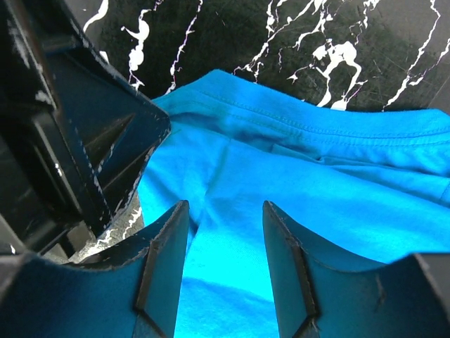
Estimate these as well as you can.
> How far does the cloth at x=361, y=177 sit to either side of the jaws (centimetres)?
8.5 centimetres right
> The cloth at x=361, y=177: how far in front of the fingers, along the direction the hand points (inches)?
Around 1.0 inches
